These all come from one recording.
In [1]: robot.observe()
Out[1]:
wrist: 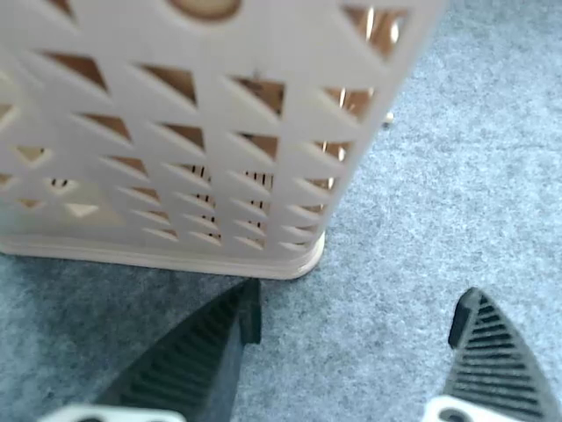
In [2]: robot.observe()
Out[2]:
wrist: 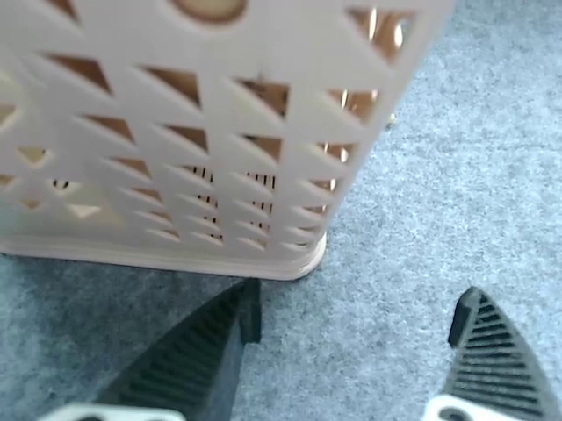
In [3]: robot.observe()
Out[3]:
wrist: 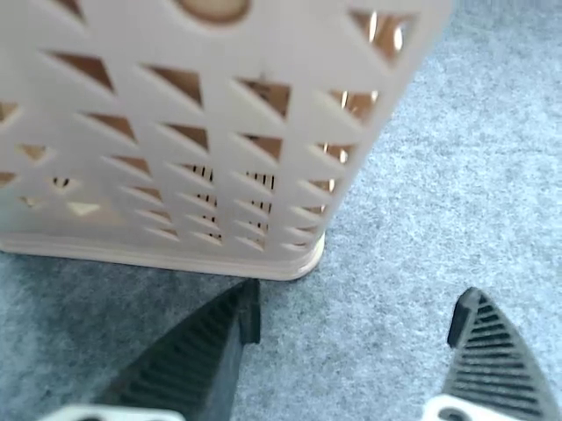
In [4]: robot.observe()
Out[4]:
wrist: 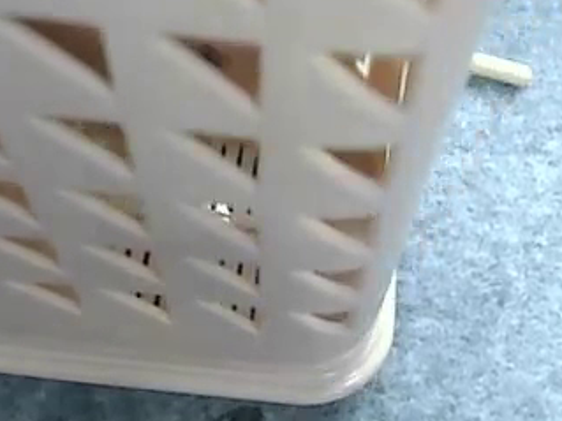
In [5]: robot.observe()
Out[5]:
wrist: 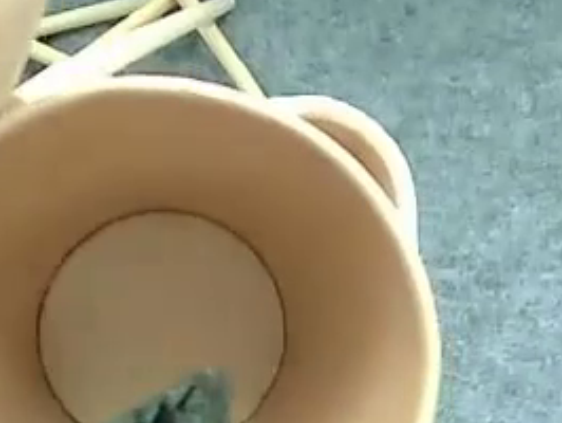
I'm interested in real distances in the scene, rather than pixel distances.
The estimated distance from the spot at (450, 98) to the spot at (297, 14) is 5.9 centimetres.
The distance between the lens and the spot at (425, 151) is 31.9 centimetres.
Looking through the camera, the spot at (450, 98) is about 32.2 centimetres away.
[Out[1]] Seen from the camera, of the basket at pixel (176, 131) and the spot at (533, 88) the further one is the spot at (533, 88).
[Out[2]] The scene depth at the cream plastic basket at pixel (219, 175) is 10.3 centimetres.
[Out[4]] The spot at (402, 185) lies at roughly 9.8 centimetres from the camera.
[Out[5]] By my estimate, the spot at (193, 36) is 31.6 centimetres from the camera.
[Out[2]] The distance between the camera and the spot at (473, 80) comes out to 23.4 centimetres.
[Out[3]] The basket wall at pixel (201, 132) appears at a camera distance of 9.2 centimetres.
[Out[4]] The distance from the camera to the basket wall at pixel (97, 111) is 9.2 centimetres.
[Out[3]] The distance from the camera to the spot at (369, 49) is 6.5 centimetres.
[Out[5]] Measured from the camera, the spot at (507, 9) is 32.7 centimetres away.
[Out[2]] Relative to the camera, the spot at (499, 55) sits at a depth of 24.5 centimetres.
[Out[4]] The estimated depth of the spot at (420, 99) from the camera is 8.3 centimetres.
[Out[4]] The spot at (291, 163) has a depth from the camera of 9.6 centimetres.
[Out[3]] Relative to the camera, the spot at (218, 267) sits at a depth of 17.1 centimetres.
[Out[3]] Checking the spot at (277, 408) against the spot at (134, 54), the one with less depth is the spot at (134, 54).
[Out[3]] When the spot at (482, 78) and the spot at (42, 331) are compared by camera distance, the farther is the spot at (482, 78).
